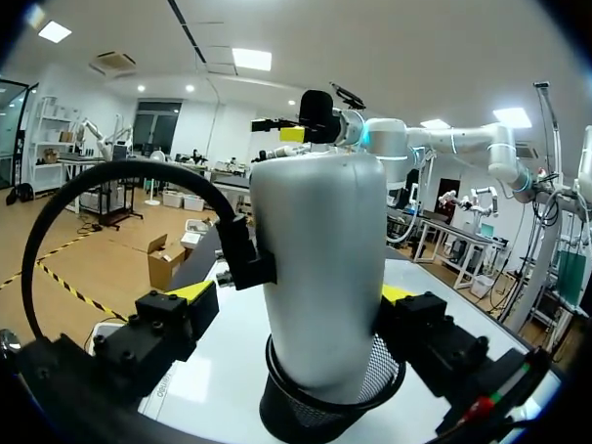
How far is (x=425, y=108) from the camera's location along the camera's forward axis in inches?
106.55

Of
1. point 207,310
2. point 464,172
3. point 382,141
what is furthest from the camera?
point 464,172

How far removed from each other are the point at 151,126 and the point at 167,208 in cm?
296.7

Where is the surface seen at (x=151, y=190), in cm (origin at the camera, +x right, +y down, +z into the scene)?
(-273.3, -56.8, 320.7)

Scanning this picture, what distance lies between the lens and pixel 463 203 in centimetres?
257.3

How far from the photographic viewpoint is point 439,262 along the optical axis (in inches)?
128.46

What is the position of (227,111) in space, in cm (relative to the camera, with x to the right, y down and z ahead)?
(-170.2, -272.1, 438.0)

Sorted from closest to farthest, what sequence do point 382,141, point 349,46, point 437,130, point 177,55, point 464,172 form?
point 382,141, point 437,130, point 349,46, point 177,55, point 464,172

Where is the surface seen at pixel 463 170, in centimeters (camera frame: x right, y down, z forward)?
(487.3, -140.3, 440.4)

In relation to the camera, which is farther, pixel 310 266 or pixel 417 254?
pixel 417 254

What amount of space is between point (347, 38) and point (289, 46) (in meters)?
0.803

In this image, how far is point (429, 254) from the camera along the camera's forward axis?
3480 millimetres

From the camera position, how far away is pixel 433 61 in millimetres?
1487

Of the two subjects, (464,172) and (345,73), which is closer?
(345,73)

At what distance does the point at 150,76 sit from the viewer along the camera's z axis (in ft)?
8.765

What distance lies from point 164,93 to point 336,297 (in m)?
5.820

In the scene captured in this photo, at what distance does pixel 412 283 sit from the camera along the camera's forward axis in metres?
0.450

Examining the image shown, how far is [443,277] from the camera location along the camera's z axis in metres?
2.549

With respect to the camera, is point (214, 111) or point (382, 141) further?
point (214, 111)

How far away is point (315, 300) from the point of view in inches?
2.77

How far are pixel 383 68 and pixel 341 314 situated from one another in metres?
3.162

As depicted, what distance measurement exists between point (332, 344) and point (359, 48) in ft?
9.424

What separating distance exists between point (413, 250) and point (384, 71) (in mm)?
3087
